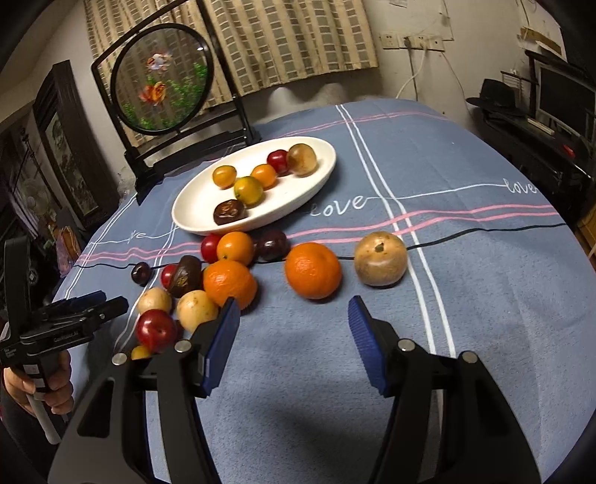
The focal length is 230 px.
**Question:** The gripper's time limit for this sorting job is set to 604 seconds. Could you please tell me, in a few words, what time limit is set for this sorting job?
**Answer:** 604 seconds

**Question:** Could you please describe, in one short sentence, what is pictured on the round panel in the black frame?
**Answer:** The round panel shows orange-red fish and green plants.

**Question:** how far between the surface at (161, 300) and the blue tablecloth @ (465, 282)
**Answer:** 27.4 centimeters

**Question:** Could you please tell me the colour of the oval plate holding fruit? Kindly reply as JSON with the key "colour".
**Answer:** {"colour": "white"}

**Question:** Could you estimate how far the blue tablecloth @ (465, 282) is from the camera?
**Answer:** 13.7 centimeters

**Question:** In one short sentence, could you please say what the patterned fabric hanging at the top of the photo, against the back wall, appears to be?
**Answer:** It appears to be a curtain.

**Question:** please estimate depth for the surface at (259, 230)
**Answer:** 25.9 centimeters

